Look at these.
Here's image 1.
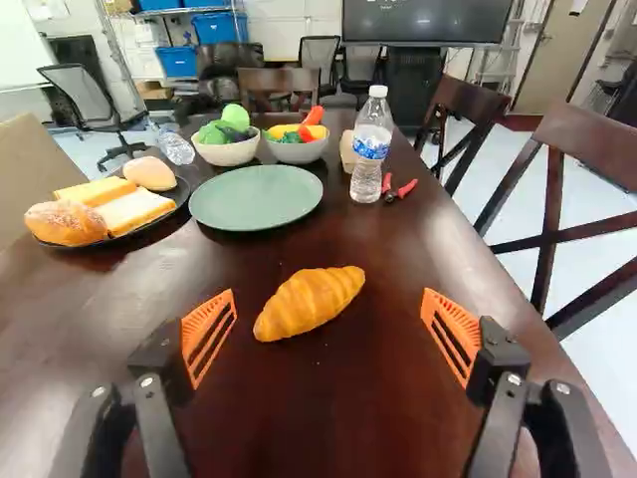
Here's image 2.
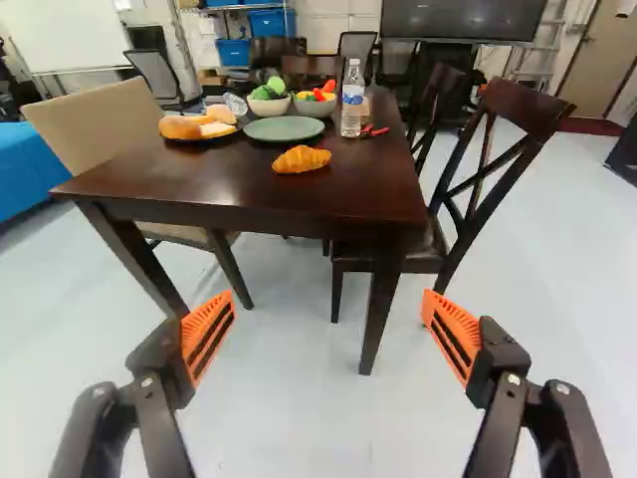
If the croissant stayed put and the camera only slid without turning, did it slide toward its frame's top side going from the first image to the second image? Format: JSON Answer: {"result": "no"}
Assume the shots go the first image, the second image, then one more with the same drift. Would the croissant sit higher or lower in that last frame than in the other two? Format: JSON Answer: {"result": "higher"}
